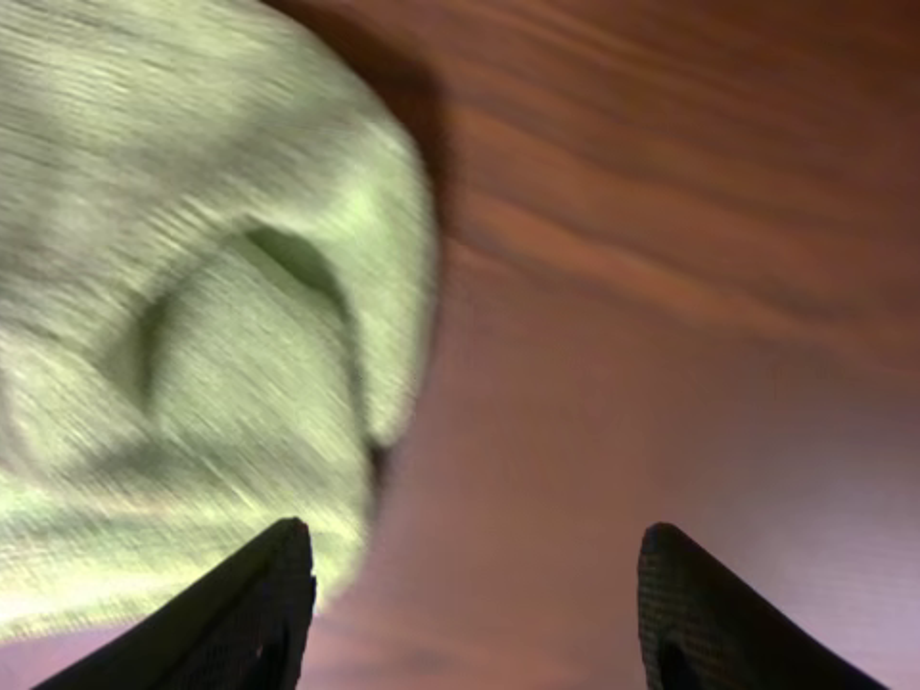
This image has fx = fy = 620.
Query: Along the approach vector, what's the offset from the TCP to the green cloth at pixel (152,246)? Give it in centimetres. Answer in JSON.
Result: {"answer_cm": 12.1}
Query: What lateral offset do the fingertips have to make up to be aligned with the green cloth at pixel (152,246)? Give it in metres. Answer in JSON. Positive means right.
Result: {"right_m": -0.103}
